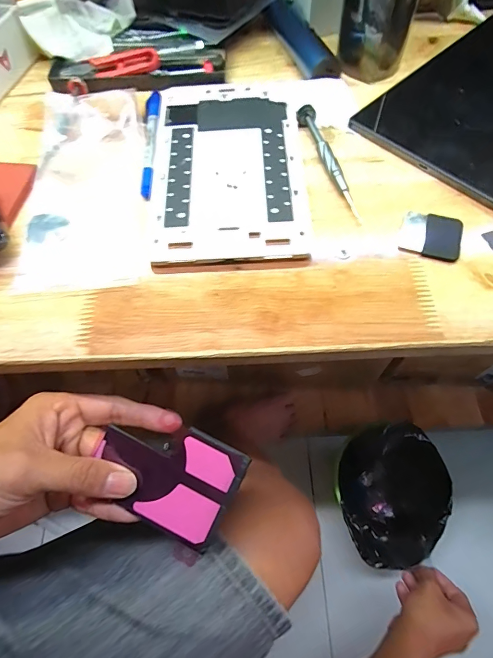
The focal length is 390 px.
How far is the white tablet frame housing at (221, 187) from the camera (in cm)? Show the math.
Edge pixels: (228, 86), (228, 262)
Physical span across the view ≈ 14.5 cm
Apparent span = 262 − 86 = 176 px
Depth = focal length × physical span ÷ apparent span = 390 × 14.5 ÷ 176 = 32.1 cm
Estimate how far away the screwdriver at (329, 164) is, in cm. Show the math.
Edge pixels: (304, 104), (359, 224)
Physical span across the view ≈ 10.7 cm
Apparent span = √((359 − 304)² + (224 − 104)²) = 132 px
Depth = focal length × physical span ÷ apparent span = 390 × 10.7 ÷ 132 = 31.6 cm
